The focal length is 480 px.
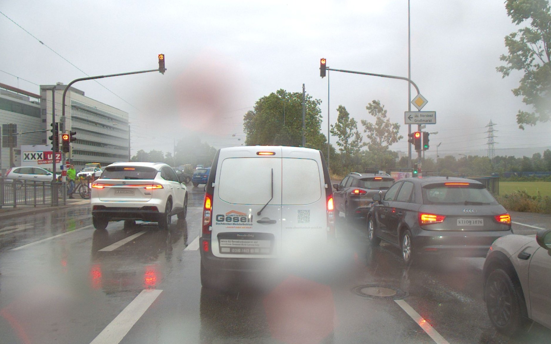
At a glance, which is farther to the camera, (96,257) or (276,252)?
(96,257)

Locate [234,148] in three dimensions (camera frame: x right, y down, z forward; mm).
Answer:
(-509, -271, 5862)

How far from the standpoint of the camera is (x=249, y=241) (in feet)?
18.7

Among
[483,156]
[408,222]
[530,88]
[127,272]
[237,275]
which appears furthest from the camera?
[483,156]

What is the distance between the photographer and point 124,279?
1121 centimetres

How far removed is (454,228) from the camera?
727 centimetres

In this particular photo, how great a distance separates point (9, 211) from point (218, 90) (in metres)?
12.6

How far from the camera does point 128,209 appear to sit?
11.2 metres

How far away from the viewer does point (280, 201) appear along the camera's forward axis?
5.74m

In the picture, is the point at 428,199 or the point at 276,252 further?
the point at 428,199

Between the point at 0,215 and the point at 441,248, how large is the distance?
13.2 metres

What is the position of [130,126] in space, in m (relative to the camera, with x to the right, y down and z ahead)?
(-3.42, -1.02, 11.34)

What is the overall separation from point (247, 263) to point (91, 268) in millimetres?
6883

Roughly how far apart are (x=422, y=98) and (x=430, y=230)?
56.1ft

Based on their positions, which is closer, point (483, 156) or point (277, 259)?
point (277, 259)

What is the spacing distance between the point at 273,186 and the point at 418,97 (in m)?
19.1

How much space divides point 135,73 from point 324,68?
9066mm

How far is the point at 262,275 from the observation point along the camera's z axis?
573cm

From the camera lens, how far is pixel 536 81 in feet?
56.6

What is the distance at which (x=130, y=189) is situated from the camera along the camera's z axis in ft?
36.9

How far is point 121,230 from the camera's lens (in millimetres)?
11248

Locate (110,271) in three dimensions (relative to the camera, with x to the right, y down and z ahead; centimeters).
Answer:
(-385, 221, 1120)

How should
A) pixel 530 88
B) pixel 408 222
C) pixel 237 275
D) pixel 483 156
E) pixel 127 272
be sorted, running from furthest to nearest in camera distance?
pixel 483 156 → pixel 530 88 → pixel 127 272 → pixel 408 222 → pixel 237 275
